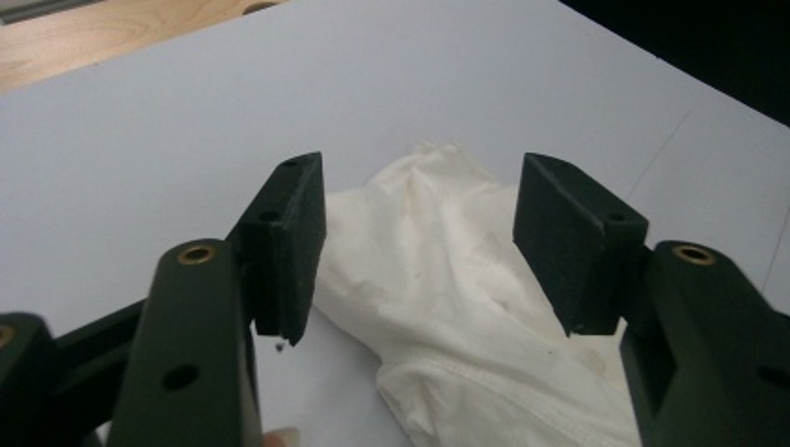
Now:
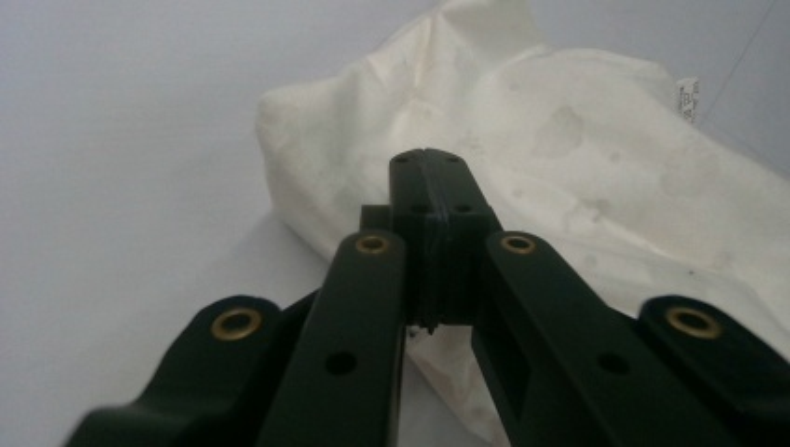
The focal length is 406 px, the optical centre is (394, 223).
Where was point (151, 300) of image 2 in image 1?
hidden
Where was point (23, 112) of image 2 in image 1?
[134, 219]
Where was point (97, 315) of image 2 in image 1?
hidden
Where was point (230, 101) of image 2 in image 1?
hidden
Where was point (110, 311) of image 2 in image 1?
hidden
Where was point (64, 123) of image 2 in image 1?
[158, 227]
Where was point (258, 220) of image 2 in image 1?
hidden
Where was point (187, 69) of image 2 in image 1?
[238, 191]
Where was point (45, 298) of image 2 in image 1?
hidden
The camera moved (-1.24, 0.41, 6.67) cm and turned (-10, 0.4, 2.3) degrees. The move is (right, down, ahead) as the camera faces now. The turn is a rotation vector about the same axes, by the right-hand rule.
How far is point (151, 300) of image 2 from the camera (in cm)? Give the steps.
Match in image 1: hidden, so can't triangulate
Estimated depth ≈ 11.1 cm
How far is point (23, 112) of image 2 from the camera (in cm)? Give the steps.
Match in image 1: (134, 219)
Lens distortion: small
Corrected for the turn = (134, 219) rotated by (10, -0.4, -2.3) degrees = (125, 158)
Shift in x = 125 - 23 = 102 px
Pixels from centre = 125 - 394 = -269 px
Depth = (focal length · move right - pixels from centre · move ahead) / shift = (406 · (-1.24) - (-269) · 6.67) / 102 = (-503.44 - (-1794.23)) / 102 = 1290.79 / 102 = 12.7 cm
